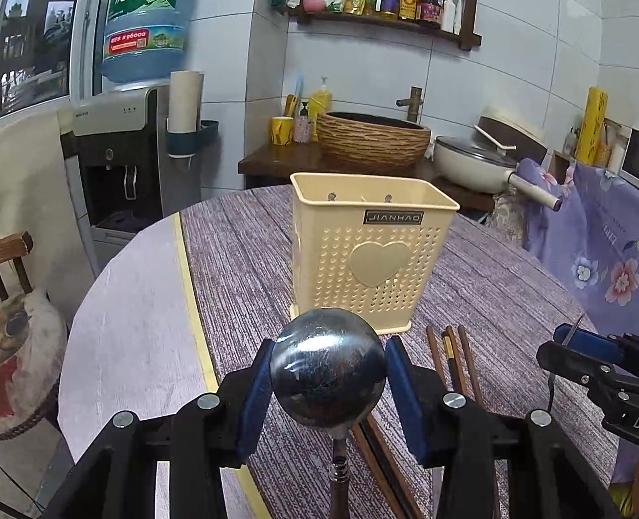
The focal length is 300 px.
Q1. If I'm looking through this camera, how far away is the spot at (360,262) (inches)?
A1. ~9.9 inches.

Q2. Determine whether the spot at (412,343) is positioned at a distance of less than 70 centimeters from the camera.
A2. Yes.

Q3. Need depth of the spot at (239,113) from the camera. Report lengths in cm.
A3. ~83.0 centimeters.

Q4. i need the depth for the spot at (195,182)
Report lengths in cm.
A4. ~93.0 centimeters.

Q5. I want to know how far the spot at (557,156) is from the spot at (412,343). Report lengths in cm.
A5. ~136.4 centimeters.

